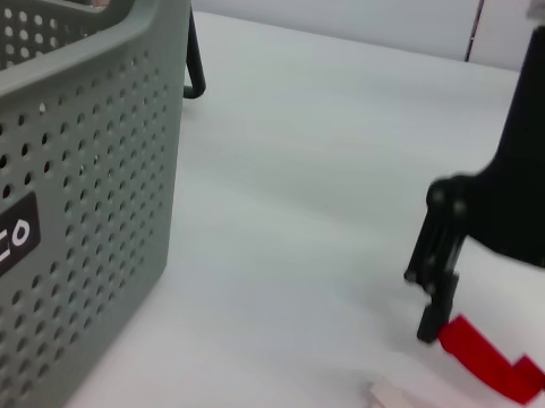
**Question:** Which is farther out, the spot at (x=333, y=273) or the dark red block at (x=490, y=359)?
a. the dark red block at (x=490, y=359) b. the spot at (x=333, y=273)
**Answer:** b

**Question:** Let me know the depth of the spot at (x=400, y=272).
a. 214mm b. 58mm c. 112mm d. 409mm
**Answer:** d

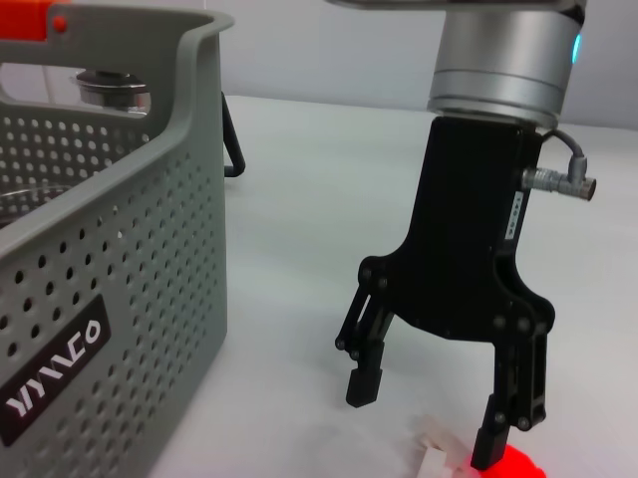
**Question:** Which is farther out, the bin wall at (x=121, y=300) or the spot at (x=530, y=433)?
a. the spot at (x=530, y=433) b. the bin wall at (x=121, y=300)
**Answer:** a

**Question:** Let me know the depth of the spot at (x=326, y=381).
a. 349mm b. 505mm c. 731mm d. 241mm
**Answer:** a

